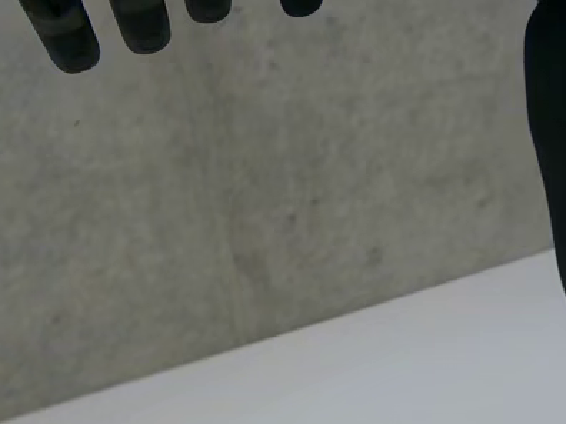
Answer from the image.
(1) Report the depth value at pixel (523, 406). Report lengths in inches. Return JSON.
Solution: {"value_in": 17.8}
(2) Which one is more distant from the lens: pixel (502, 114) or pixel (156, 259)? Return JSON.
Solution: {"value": "pixel (502, 114)"}
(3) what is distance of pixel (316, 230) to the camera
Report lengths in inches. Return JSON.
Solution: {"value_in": 30.3}
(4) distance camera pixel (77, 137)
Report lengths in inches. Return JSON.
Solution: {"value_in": 26.0}
